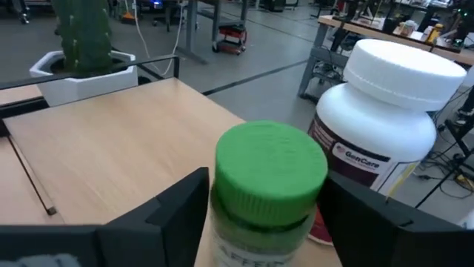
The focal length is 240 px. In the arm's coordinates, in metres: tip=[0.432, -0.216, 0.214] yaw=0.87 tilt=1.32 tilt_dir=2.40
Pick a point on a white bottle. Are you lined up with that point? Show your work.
White bottle: pixel (378, 126)
Spot straight below the gripper: (260, 176)
Offset right in the picture ≈ 0.056 m
Offset up in the picture ≈ 0.019 m
Picture right, in the arm's axes = (cos(yaw), sin(yaw)) = (cos(0.87), sin(0.87)) = (0.645, 0.764)
Picture up, in the arm's axes = (-sin(yaw), cos(yaw)) = (-0.764, 0.645)
Move = offset right * picture right + offset up * picture up = 0.056 * (0.645, 0.764) + 0.019 * (-0.764, 0.645) = (0.022, 0.055) m
New position = tip + move = (0.432, -0.216) + (0.022, 0.055) = (0.454, -0.161) m
Length of the move = sqrt(0.022^2 + 0.055^2) = 0.059 m
Lined up (within 0.02 m)? 0.059 >= 0.02, so no
